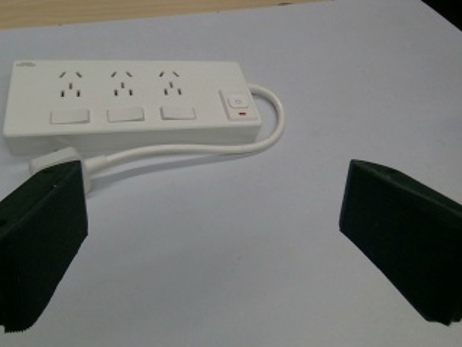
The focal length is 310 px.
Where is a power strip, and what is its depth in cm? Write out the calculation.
Pixel: (94, 104)
Edges: (7, 107), (254, 107)
Size in the image = 254 − 7 = 247 px
Real size ≈ 20.7 cm
Depth = focal length × real size ÷ size in the image = 310 × 20.7 ÷ 247 = 26.0 cm
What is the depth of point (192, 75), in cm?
30.0
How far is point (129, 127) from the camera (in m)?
0.254
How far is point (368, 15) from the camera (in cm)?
48.0
